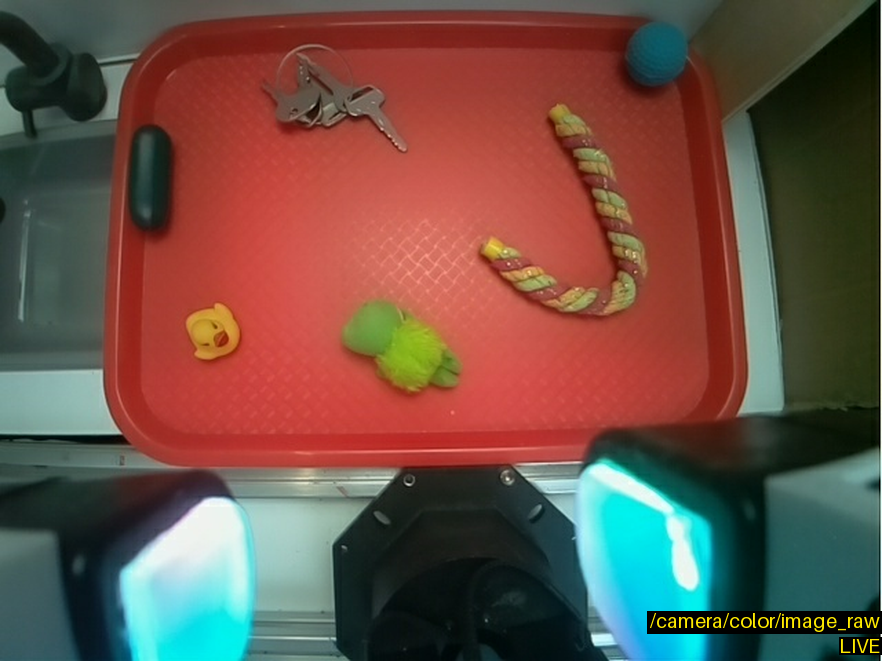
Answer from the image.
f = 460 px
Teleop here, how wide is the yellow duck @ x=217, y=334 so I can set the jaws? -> 2.9 centimetres
